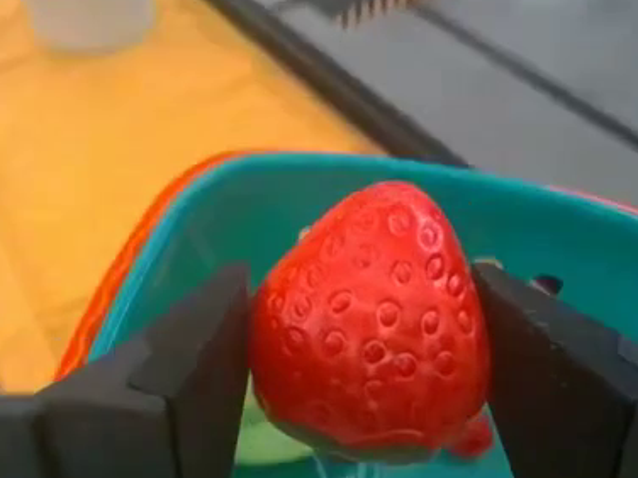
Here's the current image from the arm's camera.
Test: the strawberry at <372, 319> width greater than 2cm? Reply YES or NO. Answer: YES.
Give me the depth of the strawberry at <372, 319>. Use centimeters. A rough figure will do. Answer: Estimated at 9cm.
